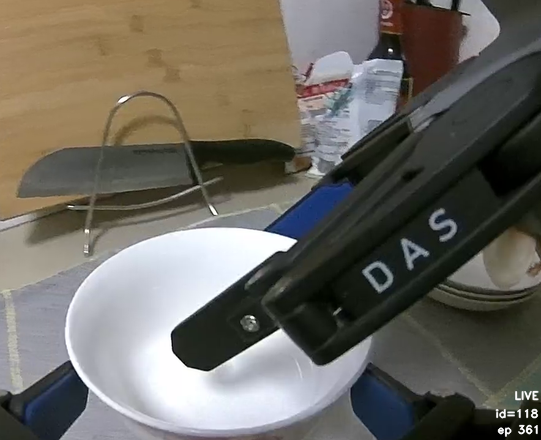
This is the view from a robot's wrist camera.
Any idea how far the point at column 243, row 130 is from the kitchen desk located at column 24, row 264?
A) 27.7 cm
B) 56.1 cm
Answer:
A
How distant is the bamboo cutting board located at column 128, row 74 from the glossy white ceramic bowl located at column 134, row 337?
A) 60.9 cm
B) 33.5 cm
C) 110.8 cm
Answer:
B
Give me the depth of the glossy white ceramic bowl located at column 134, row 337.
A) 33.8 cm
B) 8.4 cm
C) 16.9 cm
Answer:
C
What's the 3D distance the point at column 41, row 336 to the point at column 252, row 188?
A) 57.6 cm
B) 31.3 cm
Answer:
B
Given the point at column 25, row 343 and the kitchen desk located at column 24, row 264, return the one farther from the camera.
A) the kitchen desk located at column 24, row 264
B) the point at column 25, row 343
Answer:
A
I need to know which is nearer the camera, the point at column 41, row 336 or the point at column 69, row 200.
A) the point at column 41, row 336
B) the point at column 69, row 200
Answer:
A
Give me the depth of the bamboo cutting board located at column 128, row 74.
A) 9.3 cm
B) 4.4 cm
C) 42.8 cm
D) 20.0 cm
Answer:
C
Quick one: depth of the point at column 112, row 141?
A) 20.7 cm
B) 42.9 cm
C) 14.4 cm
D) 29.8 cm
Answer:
B
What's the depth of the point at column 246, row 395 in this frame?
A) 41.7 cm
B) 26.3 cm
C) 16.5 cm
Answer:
C
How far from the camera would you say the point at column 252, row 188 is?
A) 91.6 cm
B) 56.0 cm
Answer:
B
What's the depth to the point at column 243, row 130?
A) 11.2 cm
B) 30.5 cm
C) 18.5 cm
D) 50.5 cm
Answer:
D
